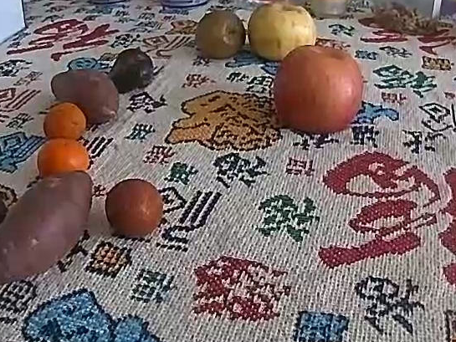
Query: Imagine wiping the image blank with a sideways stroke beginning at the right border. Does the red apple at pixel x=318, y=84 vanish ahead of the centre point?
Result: yes
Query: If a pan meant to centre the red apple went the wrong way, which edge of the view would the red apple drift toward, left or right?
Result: right
